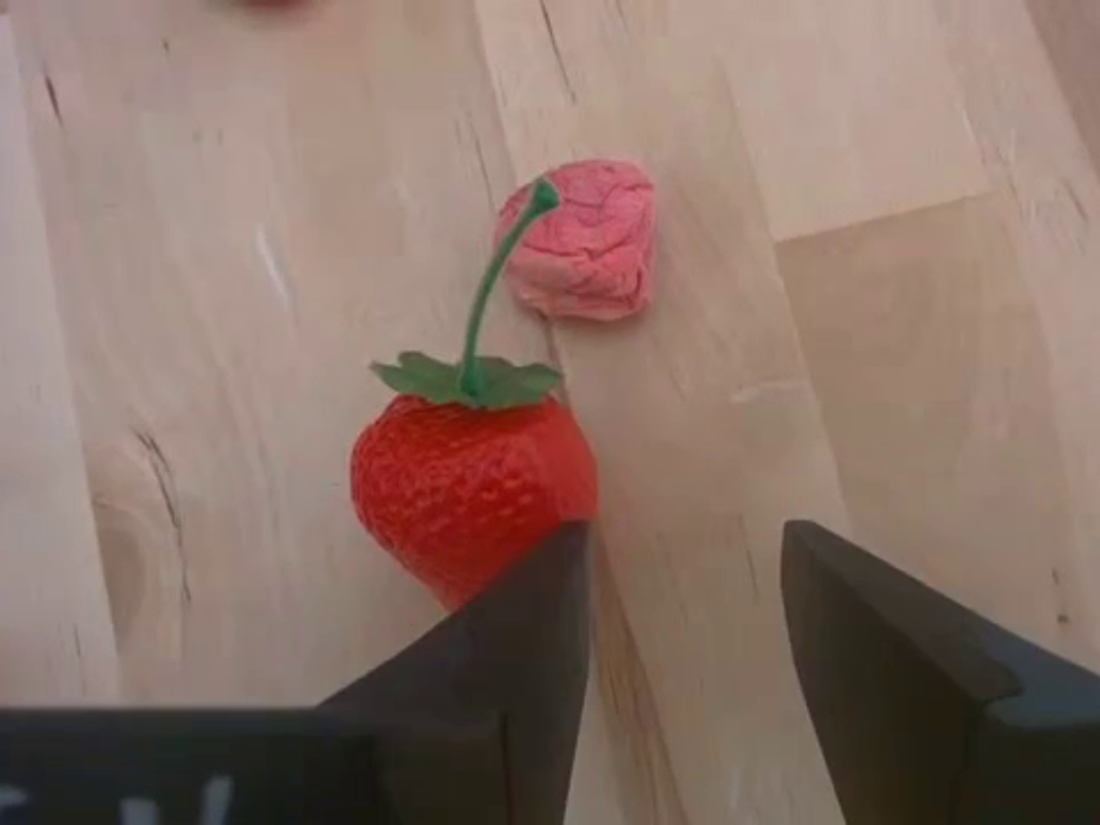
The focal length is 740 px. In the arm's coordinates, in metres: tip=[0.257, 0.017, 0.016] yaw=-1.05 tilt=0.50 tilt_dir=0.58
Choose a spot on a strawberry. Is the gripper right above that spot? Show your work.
Strawberry: at (473, 457)
Spot straight below the gripper: (689, 537)
Error right in the image ≈ -0.033 m
Error up in the image ≈ 0.012 m
Image right, in the arm's axes = (cos(yaw), sin(yaw)) = (cos(-1.05), sin(-1.05)) = (0.498, -0.867)
Image up, in the arm's axes = (-sin(yaw), cos(yaw)) = (0.867, 0.498)
Move = error right × image right + error up × image up = -0.033 × (0.498, -0.867) + 0.012 × (0.867, 0.498) = (-0.006, 0.035) m
Goal = tip + move = (0.257, 0.017) + (-0.006, 0.035) = (0.251, 0.052) m
Distance to move = √((-0.006)² + 0.035²) = 0.036 m
Lined up (within 0.02 m)? 0.036 ≥ 0.02, so no
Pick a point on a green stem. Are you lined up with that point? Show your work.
Green stem: at (544, 198)
Spot straight below the gripper: (689, 537)
Error right in the image ≈ -0.026 m
Error up in the image ≈ 0.057 m
Image right, in the arm's axes = (cos(yaw), sin(yaw)) = (cos(-1.05), sin(-1.05)) = (0.498, -0.867)
Image up, in the arm's axes = (-sin(yaw), cos(yaw)) = (0.867, 0.498)
Move = error right × image right + error up × image up = -0.026 × (0.498, -0.867) + 0.057 × (0.867, 0.498) = (0.036, 0.051) m
Goal = tip + move = (0.257, 0.017) + (0.036, 0.051) = (0.293, 0.068) m
Distance to move = √(0.036² + 0.051²) = 0.062 m
Lined up (within 0.02 m)? 0.062 ≥ 0.02, so no
